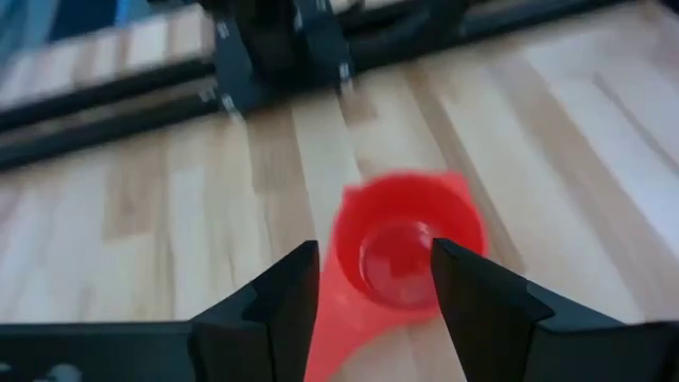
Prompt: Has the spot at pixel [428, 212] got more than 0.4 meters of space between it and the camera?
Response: no

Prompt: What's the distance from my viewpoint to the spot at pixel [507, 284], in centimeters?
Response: about 7.2 centimeters

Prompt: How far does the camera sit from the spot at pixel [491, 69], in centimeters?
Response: about 31.2 centimeters

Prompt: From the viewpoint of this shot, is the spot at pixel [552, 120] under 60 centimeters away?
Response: yes

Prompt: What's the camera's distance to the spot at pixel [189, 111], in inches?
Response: about 12.5 inches

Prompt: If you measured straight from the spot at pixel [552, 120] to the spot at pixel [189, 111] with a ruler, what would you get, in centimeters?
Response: about 31.6 centimeters

